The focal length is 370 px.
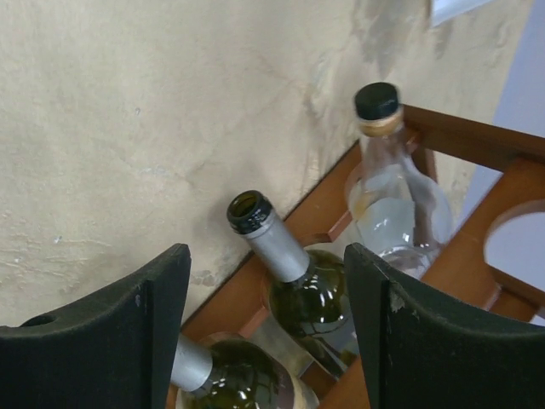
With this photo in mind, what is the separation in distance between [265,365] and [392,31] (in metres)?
0.276

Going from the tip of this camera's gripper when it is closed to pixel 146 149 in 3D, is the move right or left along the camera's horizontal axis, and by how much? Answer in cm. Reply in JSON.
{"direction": "left", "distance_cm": 6.7}

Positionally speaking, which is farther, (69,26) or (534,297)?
(534,297)

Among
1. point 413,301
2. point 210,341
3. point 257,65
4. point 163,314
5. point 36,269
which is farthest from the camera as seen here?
point 210,341

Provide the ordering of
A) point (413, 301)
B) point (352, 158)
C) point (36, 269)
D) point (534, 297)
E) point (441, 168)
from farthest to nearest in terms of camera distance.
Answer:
point (441, 168) → point (534, 297) → point (352, 158) → point (36, 269) → point (413, 301)

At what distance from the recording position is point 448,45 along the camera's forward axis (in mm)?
353

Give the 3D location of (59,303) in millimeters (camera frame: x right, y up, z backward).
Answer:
(-121, -56, -206)

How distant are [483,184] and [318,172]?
13.33 inches

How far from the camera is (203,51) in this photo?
203mm

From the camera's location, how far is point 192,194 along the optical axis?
23.5 centimetres

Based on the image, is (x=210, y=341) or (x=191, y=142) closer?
(x=191, y=142)

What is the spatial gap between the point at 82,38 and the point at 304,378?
0.367m

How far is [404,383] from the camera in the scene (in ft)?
0.278

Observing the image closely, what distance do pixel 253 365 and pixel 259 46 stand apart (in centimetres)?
21.4

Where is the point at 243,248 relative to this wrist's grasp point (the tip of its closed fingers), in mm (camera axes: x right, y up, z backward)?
(-20, -16, -135)

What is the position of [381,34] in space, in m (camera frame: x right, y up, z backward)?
(0.084, 0.132, -0.288)

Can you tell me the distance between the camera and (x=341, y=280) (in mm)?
267

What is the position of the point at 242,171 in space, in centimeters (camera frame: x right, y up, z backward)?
(-2.1, 2.2, -25.3)

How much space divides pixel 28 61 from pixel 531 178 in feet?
0.928

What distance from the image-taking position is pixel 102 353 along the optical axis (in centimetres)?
7.1

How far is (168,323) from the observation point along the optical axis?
0.379ft

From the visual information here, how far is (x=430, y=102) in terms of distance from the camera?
0.373m

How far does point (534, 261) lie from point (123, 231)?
0.515m

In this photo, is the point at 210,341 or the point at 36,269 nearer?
the point at 36,269

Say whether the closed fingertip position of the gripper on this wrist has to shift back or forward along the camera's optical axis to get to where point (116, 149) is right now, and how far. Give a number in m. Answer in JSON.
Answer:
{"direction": "forward", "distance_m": 0.044}

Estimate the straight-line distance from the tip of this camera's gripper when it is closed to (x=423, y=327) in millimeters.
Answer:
83

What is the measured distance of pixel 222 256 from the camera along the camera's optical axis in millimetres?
273
